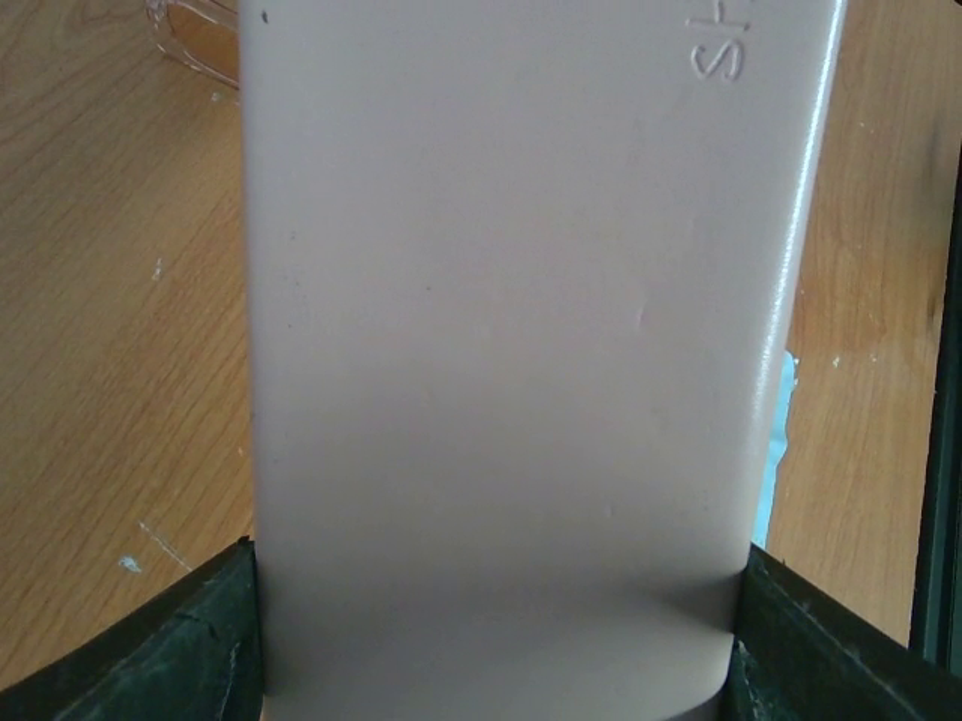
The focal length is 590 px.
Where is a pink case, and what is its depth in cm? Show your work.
Location: (511, 361)
Edge pixels: (251, 360), (780, 360)
Size in the image = 780 − 251 = 529 px
Real size ≈ 6.6 cm
Distance from the camera = focal length × real size ÷ size in the image = 590 × 6.6 ÷ 529 = 7.4 cm
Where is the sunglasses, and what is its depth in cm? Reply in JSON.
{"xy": [193, 45], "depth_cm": 25.9}
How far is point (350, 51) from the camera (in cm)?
6.6
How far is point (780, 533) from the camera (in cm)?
30.5
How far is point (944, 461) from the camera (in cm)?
35.5
